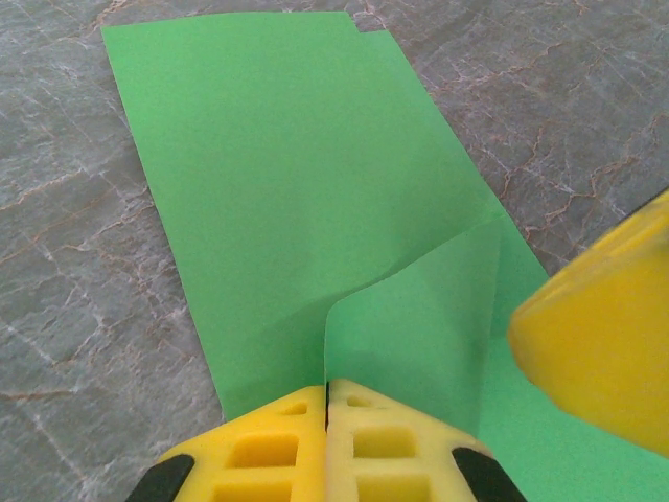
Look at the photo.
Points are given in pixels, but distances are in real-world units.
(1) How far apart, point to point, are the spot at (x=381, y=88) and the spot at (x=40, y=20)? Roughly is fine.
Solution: 117 mm
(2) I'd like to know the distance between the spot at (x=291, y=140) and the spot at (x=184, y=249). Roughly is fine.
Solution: 48 mm
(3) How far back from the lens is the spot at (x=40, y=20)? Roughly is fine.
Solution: 137 mm
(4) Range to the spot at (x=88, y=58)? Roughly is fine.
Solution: 133 mm
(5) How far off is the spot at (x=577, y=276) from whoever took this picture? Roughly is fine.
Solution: 65 mm
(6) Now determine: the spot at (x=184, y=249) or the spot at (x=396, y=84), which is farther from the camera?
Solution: the spot at (x=396, y=84)
